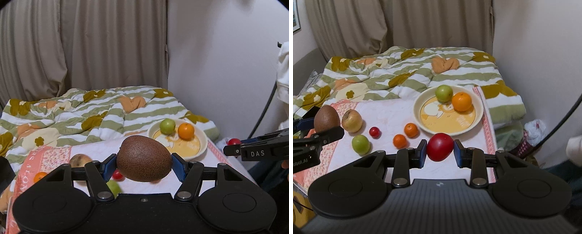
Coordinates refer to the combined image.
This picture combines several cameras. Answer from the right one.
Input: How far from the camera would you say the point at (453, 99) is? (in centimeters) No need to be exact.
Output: 38cm.
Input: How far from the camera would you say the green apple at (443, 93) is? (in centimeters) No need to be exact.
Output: 40cm.
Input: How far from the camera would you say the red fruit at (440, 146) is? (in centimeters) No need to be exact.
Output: 13cm.
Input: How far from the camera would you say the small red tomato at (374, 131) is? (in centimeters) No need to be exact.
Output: 34cm.
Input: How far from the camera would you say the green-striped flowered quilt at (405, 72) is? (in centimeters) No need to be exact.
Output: 95cm.
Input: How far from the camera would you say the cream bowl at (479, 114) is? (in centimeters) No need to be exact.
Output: 36cm.
